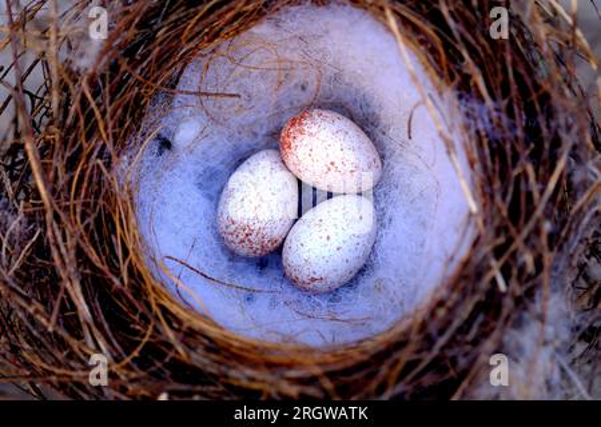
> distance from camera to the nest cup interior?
17.7cm
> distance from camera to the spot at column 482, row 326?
14.7cm
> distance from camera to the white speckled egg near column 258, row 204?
16.7cm
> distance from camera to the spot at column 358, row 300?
17.1cm
